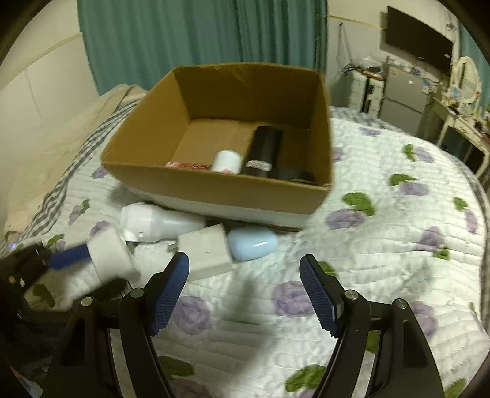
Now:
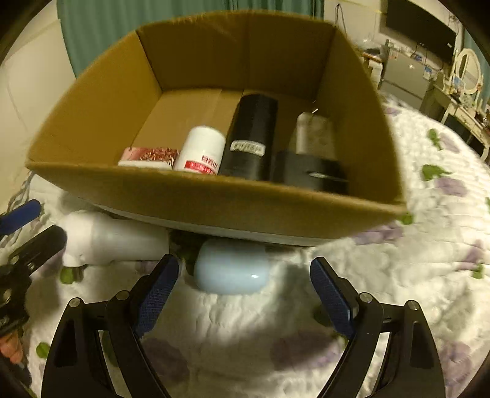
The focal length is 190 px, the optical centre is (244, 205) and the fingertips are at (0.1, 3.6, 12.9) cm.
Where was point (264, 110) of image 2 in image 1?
[271, 139]
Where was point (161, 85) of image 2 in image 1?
[190, 114]
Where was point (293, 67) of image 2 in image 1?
[292, 105]
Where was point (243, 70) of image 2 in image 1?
[255, 107]
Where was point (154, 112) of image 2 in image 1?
[186, 135]
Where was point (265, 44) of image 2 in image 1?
[270, 89]
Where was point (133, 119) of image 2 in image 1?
[172, 140]
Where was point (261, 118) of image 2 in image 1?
[269, 144]
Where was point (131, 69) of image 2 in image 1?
[170, 101]
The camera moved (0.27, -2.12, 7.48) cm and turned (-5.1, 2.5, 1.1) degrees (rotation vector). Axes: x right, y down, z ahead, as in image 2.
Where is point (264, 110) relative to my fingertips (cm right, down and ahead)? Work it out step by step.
In image 1: (271, 139)
Lens distortion: small
Corrected for the turn = (271, 139) rotated by (5.1, -2.5, -1.1) degrees = (262, 119)
Shift in y = 119 - 110 = 9 px, too small to triangulate
Estimated depth ~ 17.1 cm
Right of the camera ~ 2.0 cm
Down from the camera ~ -9.4 cm
From the fingertips = (right, down, depth) - fingertips = (2.0, -9.4, 17.1) - (0.1, 3.6, 12.9) = (1.9, -13.0, 4.2) cm
Between the fingers? no
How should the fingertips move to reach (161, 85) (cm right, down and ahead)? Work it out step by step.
In image 1: (190, 114)
Lens distortion: too large to triangulate
Estimated depth ~ 20.1 cm
Right of the camera ~ -11.3 cm
Down from the camera ~ -16.3 cm
From the fingertips = (right, down, depth) - fingertips = (-11.3, -16.3, 20.1) - (0.1, 3.6, 12.9) = (-11.4, -19.9, 7.2) cm
Between the fingers? no
